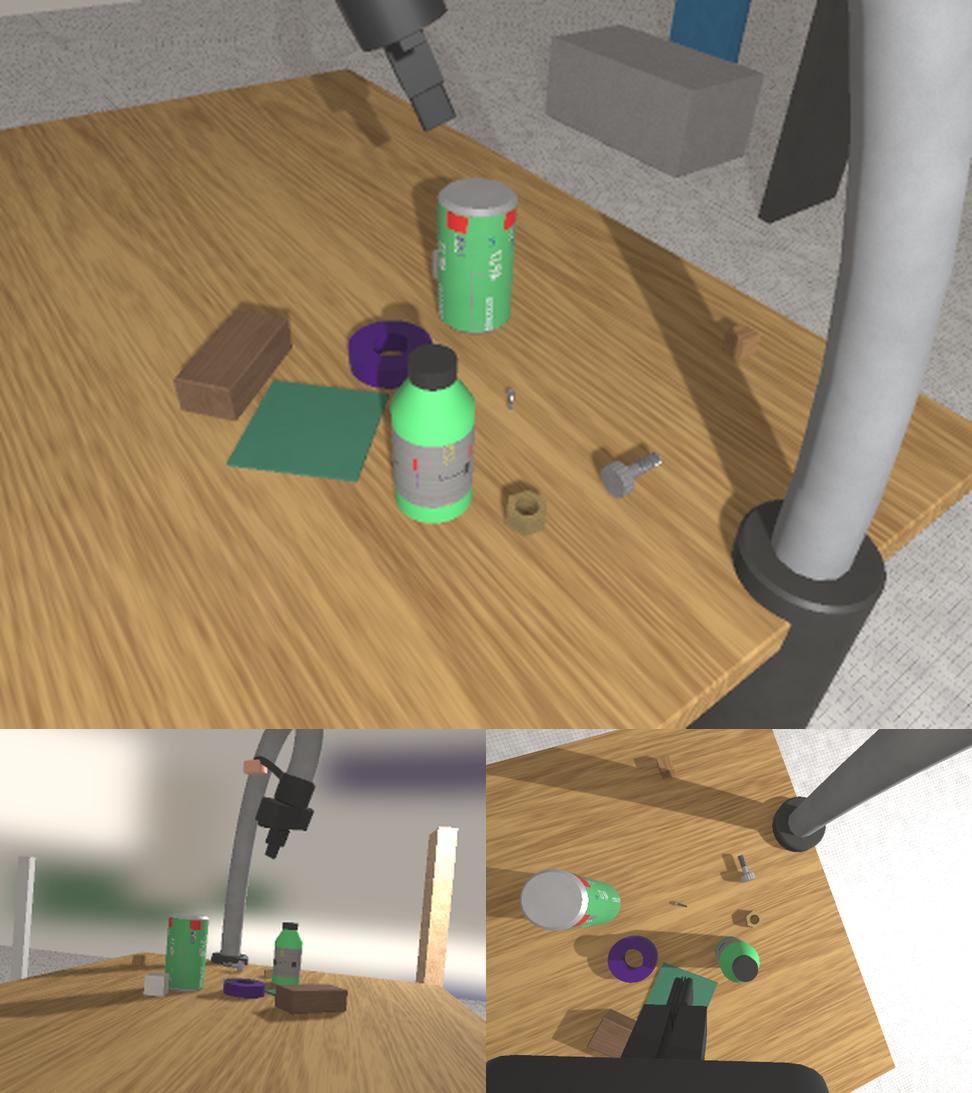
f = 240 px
<question>Kindly provide the distance between the can at x=567, y=901 and the bottle at x=737, y=959.
A) 196 millimeters B) 98 millimeters</question>
<answer>A</answer>
<question>camera distance: the can at x=567, y=901 less than the block at x=612, y=1034?
A) Yes B) No</question>
<answer>A</answer>
<question>Which is nearer in depth, the nut at x=757, y=922 or the point at x=891, y=821?
A) the nut at x=757, y=922 B) the point at x=891, y=821</question>
<answer>A</answer>
